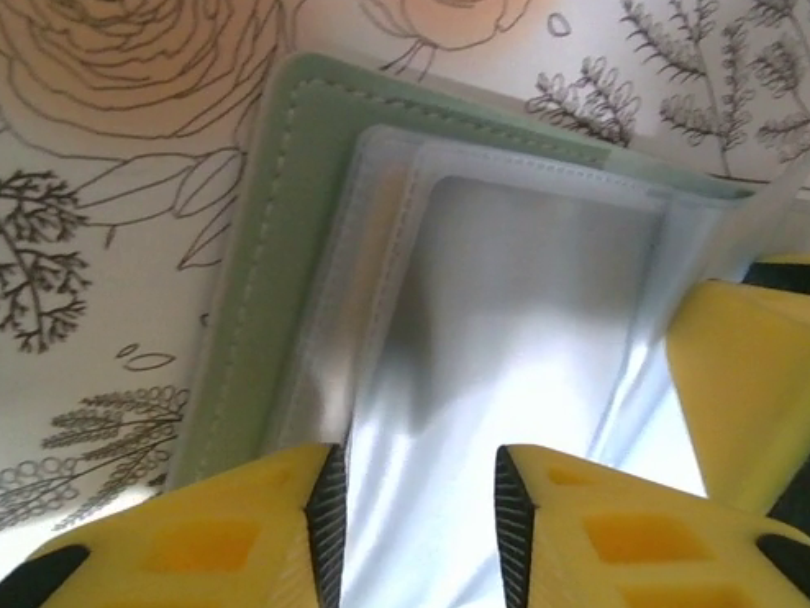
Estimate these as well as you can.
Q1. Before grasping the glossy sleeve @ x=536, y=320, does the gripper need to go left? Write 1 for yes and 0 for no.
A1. 0

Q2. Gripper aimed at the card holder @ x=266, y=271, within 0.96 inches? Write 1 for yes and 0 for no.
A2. 0

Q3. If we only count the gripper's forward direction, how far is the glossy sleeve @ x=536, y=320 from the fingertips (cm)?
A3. approximately 2.0 centimeters

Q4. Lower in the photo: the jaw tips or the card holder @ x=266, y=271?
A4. the jaw tips

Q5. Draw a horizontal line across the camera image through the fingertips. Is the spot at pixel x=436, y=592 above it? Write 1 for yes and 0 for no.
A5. 0

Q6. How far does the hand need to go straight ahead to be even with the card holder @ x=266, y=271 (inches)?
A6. approximately 0.2 inches

